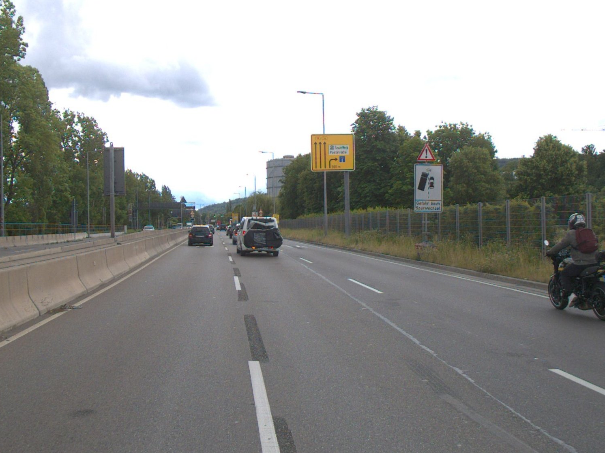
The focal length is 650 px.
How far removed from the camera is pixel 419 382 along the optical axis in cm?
652

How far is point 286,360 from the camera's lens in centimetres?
751

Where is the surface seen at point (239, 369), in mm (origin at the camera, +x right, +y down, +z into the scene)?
(-682, 1470, 7025)

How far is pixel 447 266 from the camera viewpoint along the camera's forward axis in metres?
22.5

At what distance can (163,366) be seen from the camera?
7.07 meters

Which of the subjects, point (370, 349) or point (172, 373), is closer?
point (172, 373)

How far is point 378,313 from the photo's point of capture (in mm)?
11639

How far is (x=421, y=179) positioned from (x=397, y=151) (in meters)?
45.0

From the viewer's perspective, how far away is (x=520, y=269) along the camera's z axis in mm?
18175

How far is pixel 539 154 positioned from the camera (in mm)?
70208

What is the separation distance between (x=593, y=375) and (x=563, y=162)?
67087 millimetres

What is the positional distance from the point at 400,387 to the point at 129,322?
5.28m

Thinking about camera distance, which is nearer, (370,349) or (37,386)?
(37,386)

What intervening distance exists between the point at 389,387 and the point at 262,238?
23631 mm

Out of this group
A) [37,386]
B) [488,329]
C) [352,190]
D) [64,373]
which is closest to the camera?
[37,386]

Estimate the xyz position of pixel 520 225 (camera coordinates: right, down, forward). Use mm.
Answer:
(6906, -35, 21101)

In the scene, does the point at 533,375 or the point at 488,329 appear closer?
the point at 533,375

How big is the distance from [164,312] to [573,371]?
6843mm

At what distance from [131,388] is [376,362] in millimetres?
2784

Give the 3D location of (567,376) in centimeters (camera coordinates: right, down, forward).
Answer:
(270, 146, 679)

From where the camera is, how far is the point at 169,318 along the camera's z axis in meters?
10.6

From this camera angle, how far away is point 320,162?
1821 inches

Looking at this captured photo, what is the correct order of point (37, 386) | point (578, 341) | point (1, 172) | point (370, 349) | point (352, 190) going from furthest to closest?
point (352, 190) → point (1, 172) → point (578, 341) → point (370, 349) → point (37, 386)
